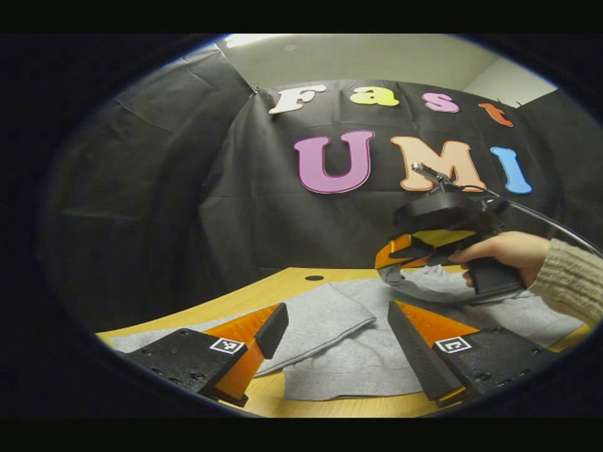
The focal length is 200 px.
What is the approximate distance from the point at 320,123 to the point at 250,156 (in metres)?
0.346

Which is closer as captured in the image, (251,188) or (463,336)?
(463,336)

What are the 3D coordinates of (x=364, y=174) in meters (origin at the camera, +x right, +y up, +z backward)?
(0.230, 0.224, -0.702)

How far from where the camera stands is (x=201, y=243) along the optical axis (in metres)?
0.820

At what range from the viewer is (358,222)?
72.4 cm

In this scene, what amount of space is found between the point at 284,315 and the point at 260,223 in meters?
0.673

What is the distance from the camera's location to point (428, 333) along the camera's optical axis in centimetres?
7.8

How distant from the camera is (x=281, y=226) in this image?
77.7 cm

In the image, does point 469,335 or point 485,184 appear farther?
point 485,184

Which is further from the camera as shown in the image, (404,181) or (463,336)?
(404,181)

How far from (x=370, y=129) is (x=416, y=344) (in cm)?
86.6

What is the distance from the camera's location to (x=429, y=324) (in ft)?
0.286

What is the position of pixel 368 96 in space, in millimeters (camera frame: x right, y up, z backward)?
(286, 729, -753)

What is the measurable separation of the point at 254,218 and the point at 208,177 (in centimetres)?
33.1

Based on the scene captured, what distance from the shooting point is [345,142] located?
74.0 cm

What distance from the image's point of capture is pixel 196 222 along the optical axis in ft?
2.627

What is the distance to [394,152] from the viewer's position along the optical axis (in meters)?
0.681
